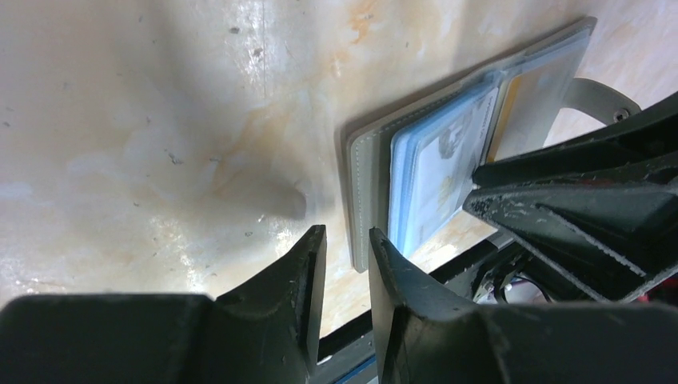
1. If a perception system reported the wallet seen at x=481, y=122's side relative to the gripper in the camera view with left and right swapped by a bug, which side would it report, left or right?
left
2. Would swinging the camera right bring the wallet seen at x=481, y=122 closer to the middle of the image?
yes
